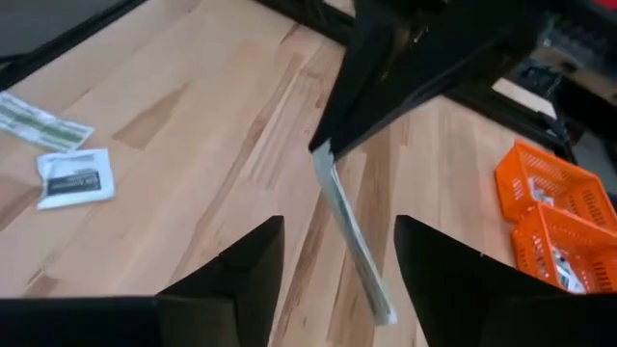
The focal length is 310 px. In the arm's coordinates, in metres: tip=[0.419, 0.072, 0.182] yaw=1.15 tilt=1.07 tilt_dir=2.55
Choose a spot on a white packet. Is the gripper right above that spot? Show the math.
White packet: at (75, 173)
Where the gripper would land: (254, 336)
Error right in the picture ≈ -0.173 m
Error up in the picture ≈ 0.112 m
Picture right, in the arm's axes = (cos(yaw), sin(yaw)) = (cos(1.15), sin(1.15)) = (0.408, 0.913)
Picture up, in the arm's axes = (-sin(yaw), cos(yaw)) = (-0.913, 0.408)
Move = error right × picture right + error up × picture up = -0.173 × (0.408, 0.913) + 0.112 × (-0.913, 0.408) = (-0.173, -0.112) m
New position = tip + move = (0.419, 0.072) + (-0.173, -0.112) = (0.246, -0.040) m
Distance to move = √((-0.173)² + (-0.112)²) = 0.206 m
Lined up (within 0.02 m)? 0.206 ≥ 0.02, so no
